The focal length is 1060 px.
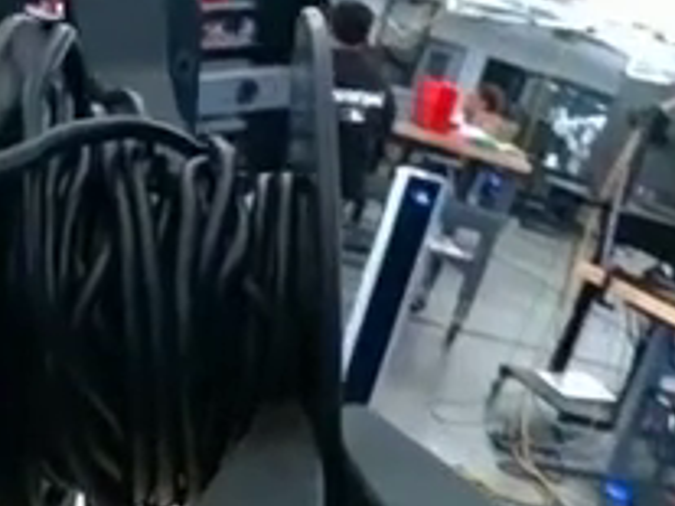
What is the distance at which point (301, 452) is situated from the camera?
0.297 feet

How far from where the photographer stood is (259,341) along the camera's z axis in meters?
0.126

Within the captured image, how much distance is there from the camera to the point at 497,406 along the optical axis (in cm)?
404.7

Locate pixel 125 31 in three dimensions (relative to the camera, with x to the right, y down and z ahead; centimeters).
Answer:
(-4.2, -4.3, 20.3)

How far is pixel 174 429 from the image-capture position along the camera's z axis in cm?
12.5

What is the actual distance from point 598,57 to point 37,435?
16.663 ft

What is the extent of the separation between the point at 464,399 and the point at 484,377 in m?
0.356

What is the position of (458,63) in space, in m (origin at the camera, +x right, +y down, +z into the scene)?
(0.546, -0.889, 5.078)

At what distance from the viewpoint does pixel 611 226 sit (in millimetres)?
3753

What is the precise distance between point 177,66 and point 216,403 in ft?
0.340

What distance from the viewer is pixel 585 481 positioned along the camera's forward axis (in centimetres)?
366.7

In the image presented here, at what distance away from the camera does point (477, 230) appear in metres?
4.731

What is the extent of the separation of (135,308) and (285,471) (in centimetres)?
4.4

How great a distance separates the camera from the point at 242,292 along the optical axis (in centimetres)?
12.6

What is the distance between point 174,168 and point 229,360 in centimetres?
2.4

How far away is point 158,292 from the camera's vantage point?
0.407 ft

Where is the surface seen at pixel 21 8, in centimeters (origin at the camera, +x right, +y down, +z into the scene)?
(-6.6, -5.1, 21.4)
